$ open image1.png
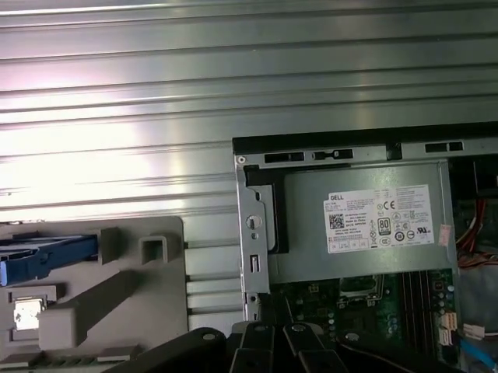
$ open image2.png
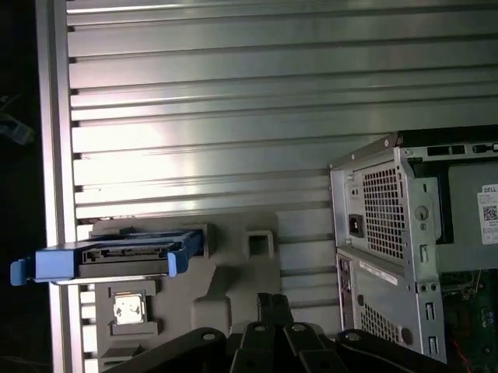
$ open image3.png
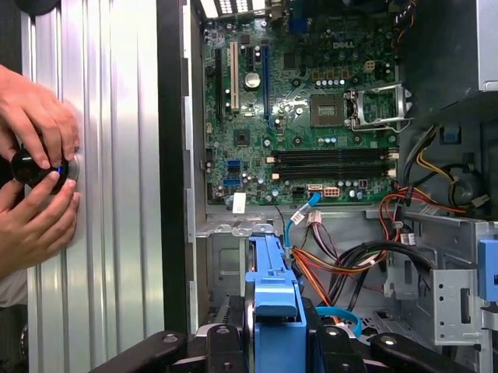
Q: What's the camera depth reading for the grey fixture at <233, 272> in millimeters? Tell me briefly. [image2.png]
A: Estimated at 362 millimetres.
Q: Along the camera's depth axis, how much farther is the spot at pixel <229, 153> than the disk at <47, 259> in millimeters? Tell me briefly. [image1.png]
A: The gap is 133 millimetres.
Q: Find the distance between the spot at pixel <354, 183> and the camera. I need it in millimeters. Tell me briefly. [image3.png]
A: Looks like 381 millimetres.
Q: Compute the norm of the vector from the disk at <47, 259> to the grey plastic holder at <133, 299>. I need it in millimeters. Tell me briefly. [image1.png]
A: approx 139 millimetres
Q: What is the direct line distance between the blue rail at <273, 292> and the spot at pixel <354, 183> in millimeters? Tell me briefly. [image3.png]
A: I get 285 millimetres.
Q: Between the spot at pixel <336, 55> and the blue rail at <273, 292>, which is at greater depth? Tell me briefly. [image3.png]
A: The spot at pixel <336, 55> is further away.
